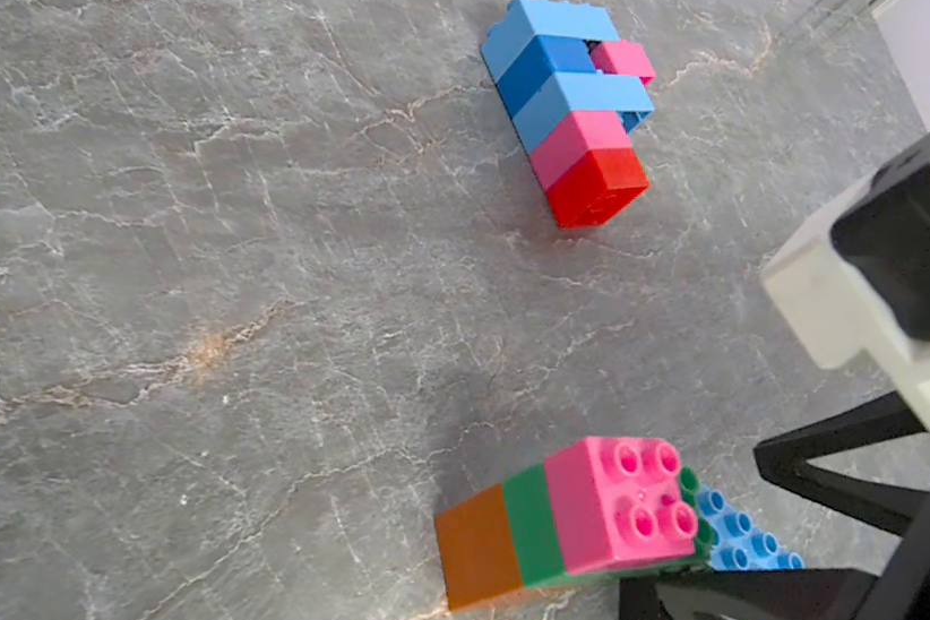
**To bring the pink brick at (628, 521) into the middle of the view after focusing on the orange brick at (470, 530), should I tell the operator to pan left or right?**
Right

**Which way would a fan aimed from the orange brick at (470, 530) at the pink brick at (628, 521) push the air, right or left as seen by the camera?**
Right

